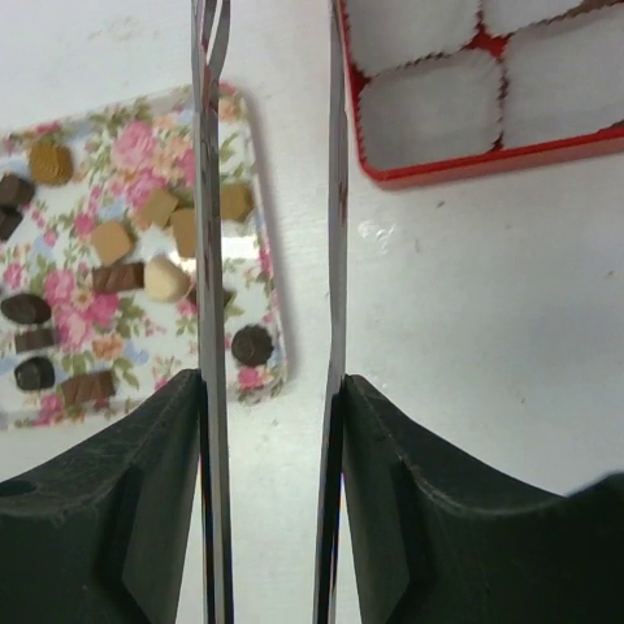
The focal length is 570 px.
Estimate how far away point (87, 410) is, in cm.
41.9
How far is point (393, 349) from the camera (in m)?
0.365
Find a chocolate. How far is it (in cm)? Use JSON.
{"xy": [33, 308], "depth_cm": 40.9}
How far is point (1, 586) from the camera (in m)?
0.045
